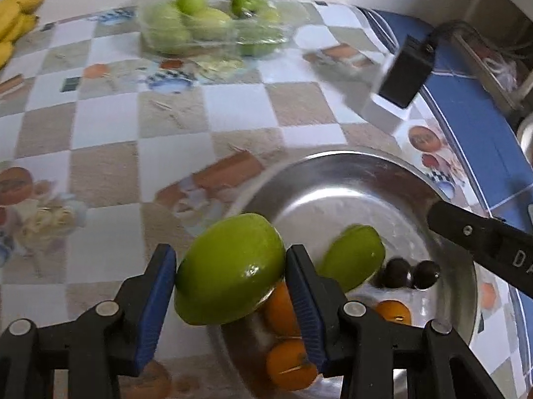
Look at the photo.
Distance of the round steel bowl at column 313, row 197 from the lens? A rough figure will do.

It's roughly 0.25 m from the lens.

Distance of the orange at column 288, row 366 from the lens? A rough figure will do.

It's roughly 0.16 m from the lens.

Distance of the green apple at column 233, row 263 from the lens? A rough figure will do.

It's roughly 0.11 m from the lens.

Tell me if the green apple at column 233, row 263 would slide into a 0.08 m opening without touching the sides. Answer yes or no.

yes

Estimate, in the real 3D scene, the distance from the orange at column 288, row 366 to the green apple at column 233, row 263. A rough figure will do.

Roughly 0.10 m in a straight line.

